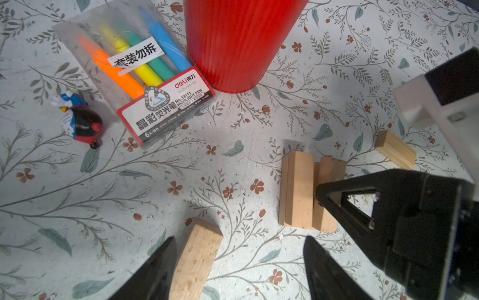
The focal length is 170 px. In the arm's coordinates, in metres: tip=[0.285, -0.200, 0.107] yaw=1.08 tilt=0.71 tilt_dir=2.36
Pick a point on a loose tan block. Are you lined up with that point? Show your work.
Loose tan block: at (197, 259)
Going straight down, the gripper lands at: (217, 218)
Offset right in the image ≈ -0.021 m
Offset up in the image ≈ -0.027 m
Image right, in the arm's axes = (cos(yaw), sin(yaw)) = (cos(1.08), sin(1.08)) = (0.471, 0.882)
Image up, in the arm's axes = (-sin(yaw), cos(yaw)) = (-0.882, 0.471)
Move = offset right × image right + offset up × image up = -0.021 × (0.471, 0.882) + (-0.027) × (-0.882, 0.471) = (0.014, -0.031) m
Target = tip + move = (0.285, -0.200) + (0.014, -0.031) = (0.299, -0.231) m
Length of the move = √(0.014² + (-0.031)²) = 0.034 m
Lined up (within 0.02 m)? 0.034 ≥ 0.02, so no
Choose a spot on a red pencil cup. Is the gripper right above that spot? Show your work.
Red pencil cup: at (240, 44)
Going straight down, the gripper lands at: (217, 218)
Offset right in the image ≈ 0.006 m
Offset up in the image ≈ 0.139 m
Image right, in the arm's axes = (cos(yaw), sin(yaw)) = (cos(1.08), sin(1.08)) = (0.471, 0.882)
Image up, in the arm's axes = (-sin(yaw), cos(yaw)) = (-0.882, 0.471)
Move = offset right × image right + offset up × image up = 0.006 × (0.471, 0.882) + 0.139 × (-0.882, 0.471) = (-0.120, 0.071) m
Target = tip + move = (0.285, -0.200) + (-0.120, 0.071) = (0.165, -0.129) m
Length of the move = √((-0.120)² + 0.071²) = 0.139 m
Lined up (within 0.02 m)? 0.139 ≥ 0.02, so no
